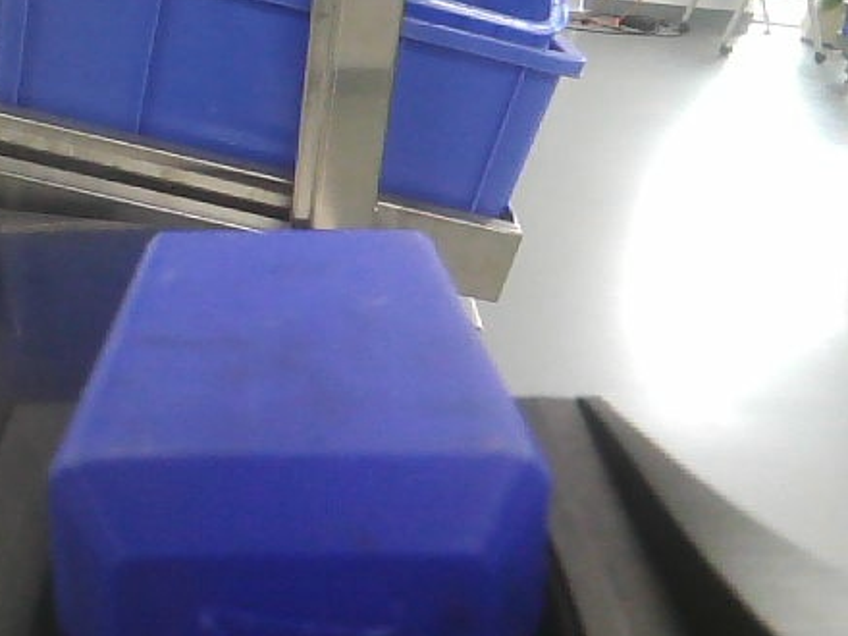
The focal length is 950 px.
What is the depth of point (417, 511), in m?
0.074
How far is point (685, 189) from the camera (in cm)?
292.2
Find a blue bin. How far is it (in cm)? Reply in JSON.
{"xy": [301, 473], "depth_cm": 7.3}
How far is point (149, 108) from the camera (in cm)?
77.0
